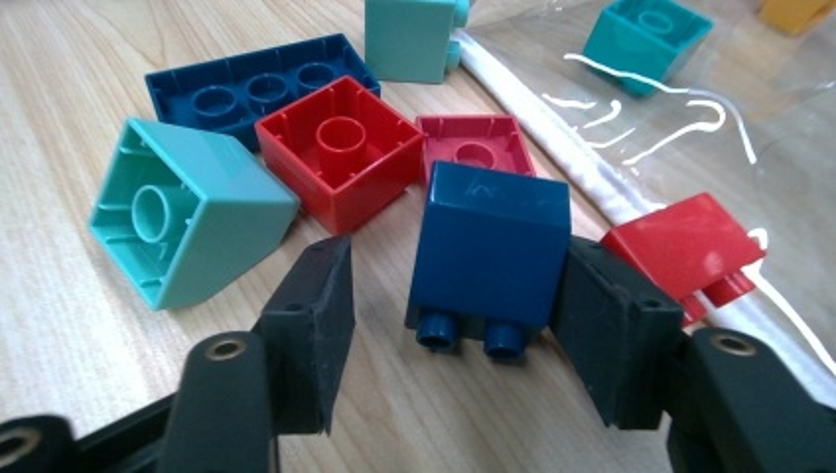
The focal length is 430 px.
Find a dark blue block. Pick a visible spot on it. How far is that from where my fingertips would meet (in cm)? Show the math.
Where the fingertips would meet: at (451, 262), depth ≈ 11.2 cm
Dark blue block: at (489, 253), depth ≈ 7.9 cm
Ahead = object depth − fingertip depth = 7.9 − 11.2 = -3.3 cm
Right of the fingertips ≈ 0.5 cm
Down from the fingertips ≈ -0.4 cm
Straight-line distance = √(ahead² + right² + down²) = √((-3.3)² + 0.5² + (-0.4)²) = 3.4 cm
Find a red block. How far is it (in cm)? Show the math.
Pixel: (340, 148)
Edges: (304, 99), (387, 203)
Span in pixels = √((387 − 304)² + (203 − 99)²) = 133 px
Actual span ≈ 3.6 cm
Distance from the camera = focal length × actual span / span in pixels = 430 × 3.6 / 133 = 11.6 cm
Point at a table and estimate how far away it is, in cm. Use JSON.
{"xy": [60, 326], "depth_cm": 9.9}
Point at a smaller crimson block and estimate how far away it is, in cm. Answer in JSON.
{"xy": [476, 148], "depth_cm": 12.7}
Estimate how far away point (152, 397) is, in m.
0.093
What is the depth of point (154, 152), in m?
0.101
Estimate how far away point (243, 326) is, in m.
0.104
